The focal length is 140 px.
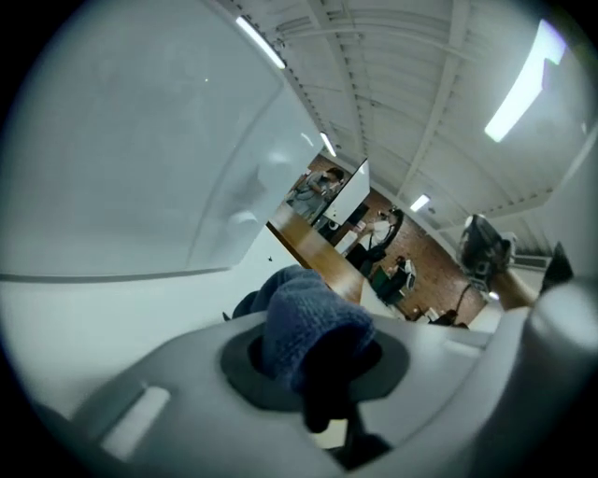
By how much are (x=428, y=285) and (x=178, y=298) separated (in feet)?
16.652

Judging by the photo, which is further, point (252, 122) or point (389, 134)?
point (389, 134)

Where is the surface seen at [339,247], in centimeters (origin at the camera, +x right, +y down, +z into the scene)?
(112.7, 32.9, 435.0)

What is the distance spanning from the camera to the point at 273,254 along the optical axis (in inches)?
15.74

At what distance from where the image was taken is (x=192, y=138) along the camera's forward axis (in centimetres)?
8.0

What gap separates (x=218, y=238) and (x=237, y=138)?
128 mm

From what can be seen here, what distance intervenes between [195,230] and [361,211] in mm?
4115

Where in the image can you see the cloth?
(304,316)

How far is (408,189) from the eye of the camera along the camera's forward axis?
128.75 inches

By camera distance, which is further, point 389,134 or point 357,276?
point 389,134

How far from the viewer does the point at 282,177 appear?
174 millimetres

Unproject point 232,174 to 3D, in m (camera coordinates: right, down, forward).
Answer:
(-0.073, -0.065, 0.128)

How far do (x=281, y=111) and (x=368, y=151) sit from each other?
426.5cm

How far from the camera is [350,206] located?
2295 millimetres

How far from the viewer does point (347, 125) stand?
2.827 meters

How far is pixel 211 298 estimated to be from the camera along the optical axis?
17.6cm

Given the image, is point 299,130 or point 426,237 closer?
point 299,130

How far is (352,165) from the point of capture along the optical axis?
459.9 centimetres
